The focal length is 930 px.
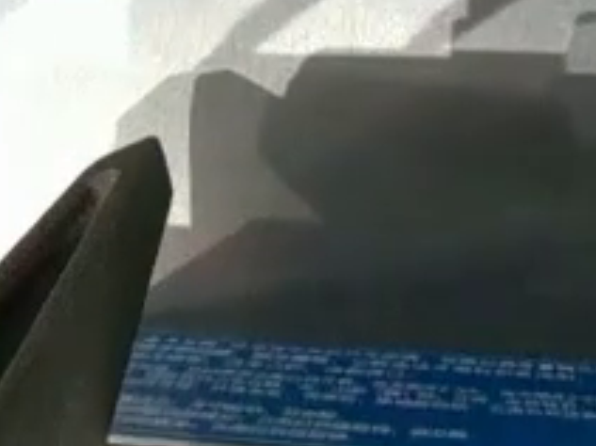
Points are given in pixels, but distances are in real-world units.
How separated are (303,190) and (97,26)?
43mm

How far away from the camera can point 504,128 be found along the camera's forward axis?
147mm

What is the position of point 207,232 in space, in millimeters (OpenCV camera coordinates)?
(-14, 2, 161)

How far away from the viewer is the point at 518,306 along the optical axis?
150 mm

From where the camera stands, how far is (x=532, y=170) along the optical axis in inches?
5.77

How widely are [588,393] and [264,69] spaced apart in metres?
0.073

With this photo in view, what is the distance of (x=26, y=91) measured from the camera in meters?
0.166

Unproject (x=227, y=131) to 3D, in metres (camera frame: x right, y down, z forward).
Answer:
(-0.011, -0.015, 0.158)

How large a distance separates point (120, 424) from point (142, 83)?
58mm

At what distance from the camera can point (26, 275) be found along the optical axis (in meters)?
0.106

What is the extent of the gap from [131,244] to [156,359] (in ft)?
0.107

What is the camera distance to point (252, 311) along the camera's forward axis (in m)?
0.161

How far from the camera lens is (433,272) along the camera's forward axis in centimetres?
15.2

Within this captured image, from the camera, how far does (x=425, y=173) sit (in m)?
0.151

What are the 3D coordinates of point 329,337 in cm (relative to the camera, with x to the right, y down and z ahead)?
(0.6, 1.9, 15.9)

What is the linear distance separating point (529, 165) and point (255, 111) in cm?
4.6

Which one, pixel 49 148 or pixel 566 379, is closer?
pixel 566 379

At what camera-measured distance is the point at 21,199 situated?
168 mm

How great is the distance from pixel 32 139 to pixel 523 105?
0.270 feet
